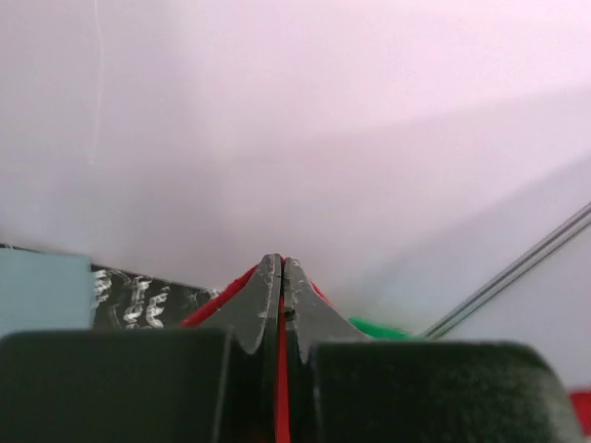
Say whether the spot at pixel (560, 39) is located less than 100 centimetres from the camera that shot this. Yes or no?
yes

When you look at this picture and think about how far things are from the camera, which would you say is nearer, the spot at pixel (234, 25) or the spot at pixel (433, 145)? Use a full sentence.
The spot at pixel (234, 25) and the spot at pixel (433, 145) differ in depth, and the closer of them is the spot at pixel (234, 25).

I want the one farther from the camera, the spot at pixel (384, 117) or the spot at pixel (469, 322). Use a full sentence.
Of the spot at pixel (384, 117) and the spot at pixel (469, 322), the camera is farther from the spot at pixel (469, 322).

